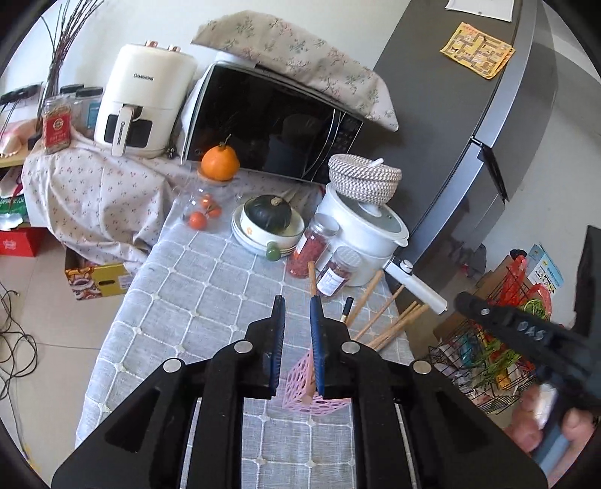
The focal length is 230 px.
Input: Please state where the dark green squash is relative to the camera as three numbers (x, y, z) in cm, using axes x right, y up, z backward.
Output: -6.6, 7.2, -50.1
